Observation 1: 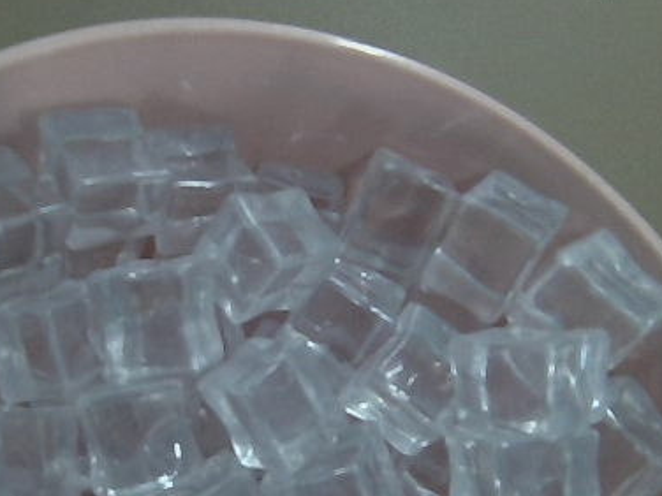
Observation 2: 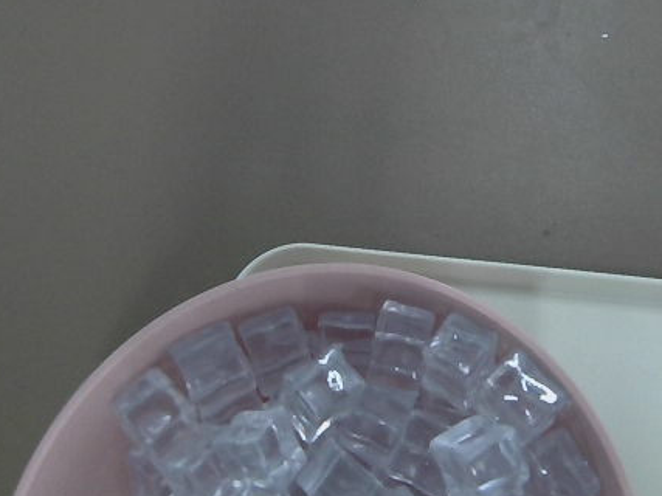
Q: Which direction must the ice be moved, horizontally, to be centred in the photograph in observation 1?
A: Left
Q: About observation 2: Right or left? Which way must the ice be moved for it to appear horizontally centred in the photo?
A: Left
